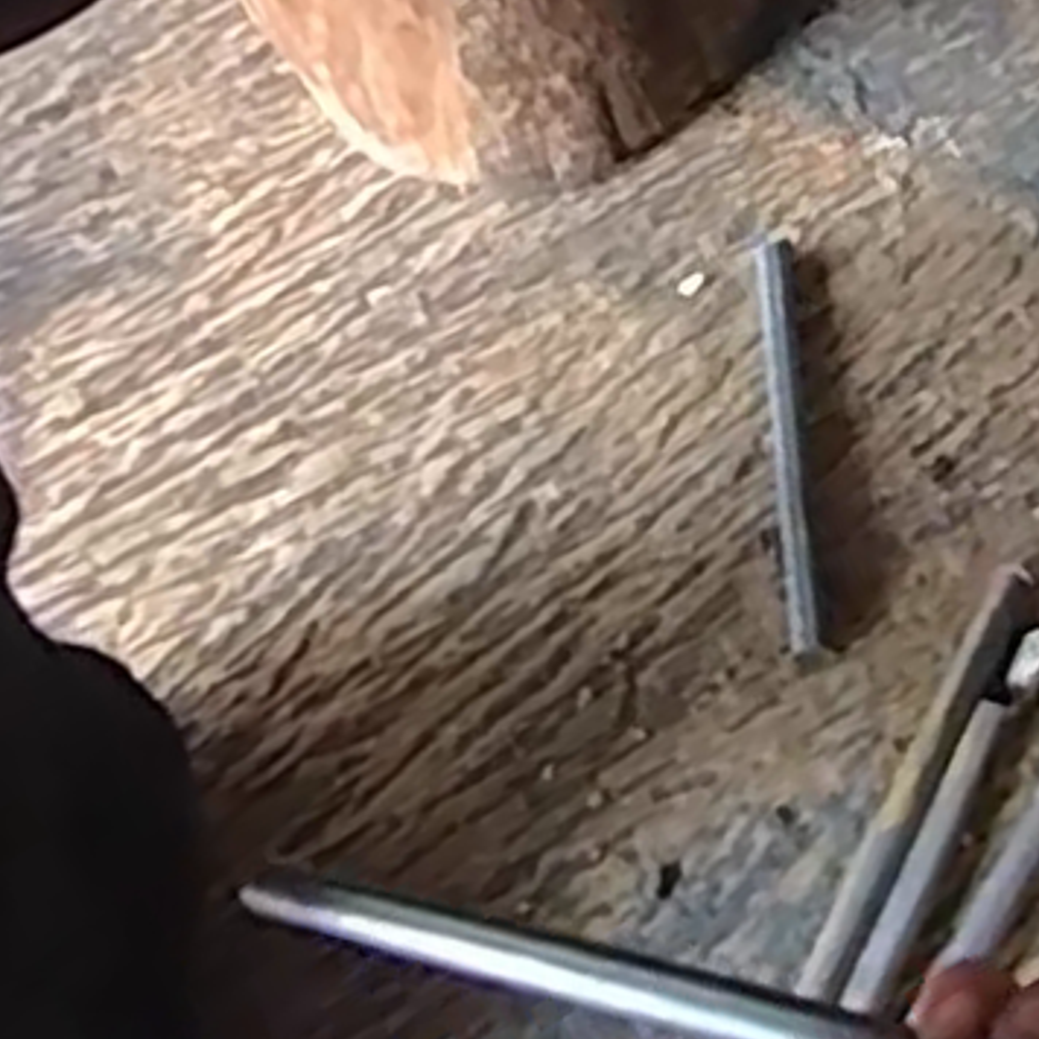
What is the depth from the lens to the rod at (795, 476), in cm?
56.4
